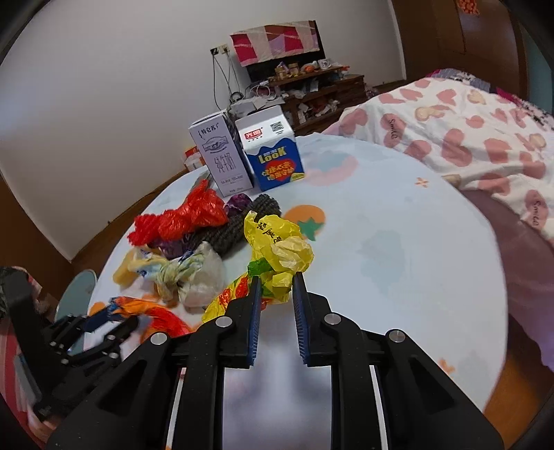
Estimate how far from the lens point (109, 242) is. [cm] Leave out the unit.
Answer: 165.8
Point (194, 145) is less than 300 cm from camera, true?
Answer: yep
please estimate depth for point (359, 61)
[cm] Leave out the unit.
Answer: 210.0
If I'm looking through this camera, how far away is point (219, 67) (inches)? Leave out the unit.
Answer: 59.7
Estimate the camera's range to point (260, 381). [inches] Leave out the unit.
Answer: 5.6
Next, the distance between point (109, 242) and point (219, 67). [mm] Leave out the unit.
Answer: 1974
